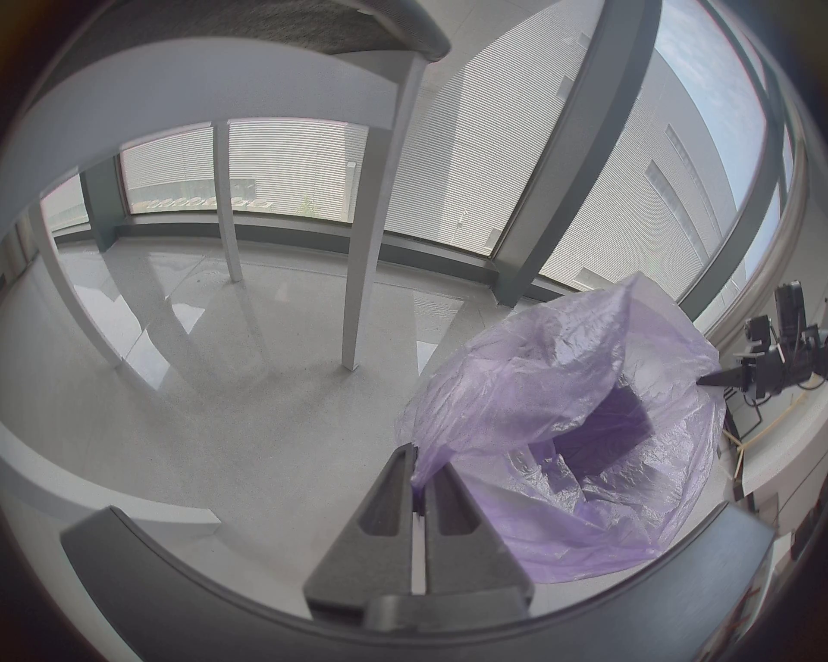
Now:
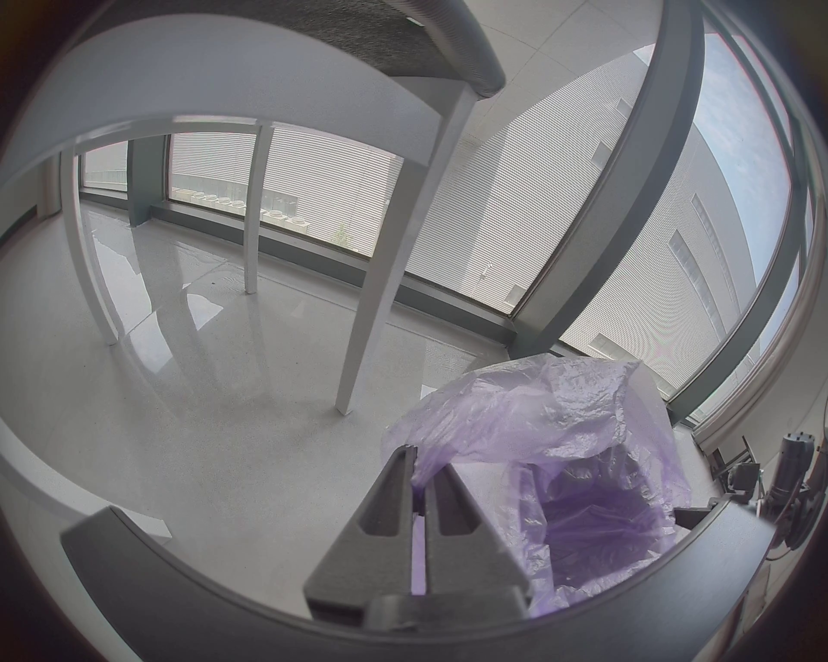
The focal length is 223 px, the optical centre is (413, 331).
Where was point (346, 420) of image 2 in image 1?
[354, 375]
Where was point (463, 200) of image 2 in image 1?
[428, 150]
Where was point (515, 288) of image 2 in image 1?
[492, 231]
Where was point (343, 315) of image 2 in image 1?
[330, 282]
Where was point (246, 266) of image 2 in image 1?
[227, 257]
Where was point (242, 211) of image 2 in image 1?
[207, 204]
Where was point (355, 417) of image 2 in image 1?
[362, 371]
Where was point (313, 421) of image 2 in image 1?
[325, 383]
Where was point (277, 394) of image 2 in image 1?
[287, 366]
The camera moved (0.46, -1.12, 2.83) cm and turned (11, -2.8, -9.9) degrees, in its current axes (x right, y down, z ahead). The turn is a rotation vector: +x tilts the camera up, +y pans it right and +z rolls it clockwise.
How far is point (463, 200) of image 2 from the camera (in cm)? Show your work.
Same point in image 1: (428, 150)
Lens distortion: too large to triangulate
Estimated depth ≈ 51.4 cm
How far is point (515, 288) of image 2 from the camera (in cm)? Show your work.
Same point in image 1: (492, 231)
Lens distortion: too large to triangulate
Estimated depth ≈ 64.4 cm
